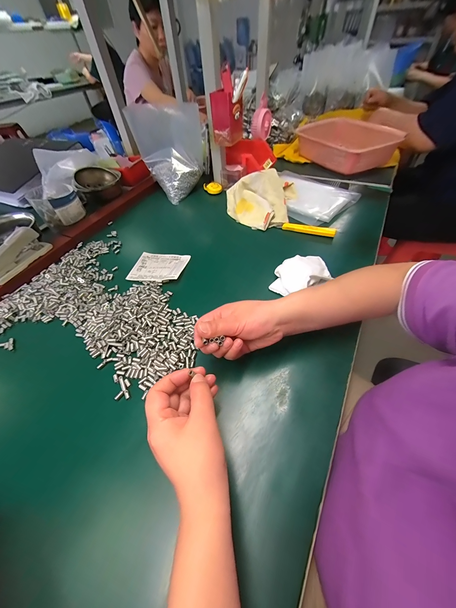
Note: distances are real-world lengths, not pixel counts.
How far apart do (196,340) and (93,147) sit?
94.6 cm

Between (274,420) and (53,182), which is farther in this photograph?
(53,182)

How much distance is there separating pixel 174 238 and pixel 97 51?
48.8 cm

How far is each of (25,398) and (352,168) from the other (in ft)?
2.976

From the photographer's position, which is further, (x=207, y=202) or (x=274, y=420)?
(x=207, y=202)

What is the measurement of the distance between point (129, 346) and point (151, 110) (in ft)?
1.861

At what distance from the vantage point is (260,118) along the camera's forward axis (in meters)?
0.678

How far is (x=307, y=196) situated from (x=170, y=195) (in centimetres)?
37.1

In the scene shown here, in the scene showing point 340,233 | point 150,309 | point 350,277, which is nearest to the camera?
point 350,277

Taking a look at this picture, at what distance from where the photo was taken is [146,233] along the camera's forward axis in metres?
0.694

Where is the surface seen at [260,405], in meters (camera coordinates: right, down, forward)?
(0.042, 0.130, 0.294)

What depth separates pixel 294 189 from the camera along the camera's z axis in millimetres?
590

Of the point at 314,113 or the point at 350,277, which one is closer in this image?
the point at 350,277

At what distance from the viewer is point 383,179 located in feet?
2.350

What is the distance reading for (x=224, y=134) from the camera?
54.9cm

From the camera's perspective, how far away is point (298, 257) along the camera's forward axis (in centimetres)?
43.5

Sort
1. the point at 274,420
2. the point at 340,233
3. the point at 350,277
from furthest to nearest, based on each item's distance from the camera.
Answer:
the point at 340,233 > the point at 350,277 > the point at 274,420

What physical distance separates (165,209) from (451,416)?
0.718 meters

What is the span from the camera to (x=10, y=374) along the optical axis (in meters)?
0.349

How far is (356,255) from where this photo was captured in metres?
0.501

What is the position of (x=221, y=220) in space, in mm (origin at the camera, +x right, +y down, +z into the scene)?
(-19, -246, 675)

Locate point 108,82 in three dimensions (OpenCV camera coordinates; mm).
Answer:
(-326, -602, 624)

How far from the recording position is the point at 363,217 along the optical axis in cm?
52.7
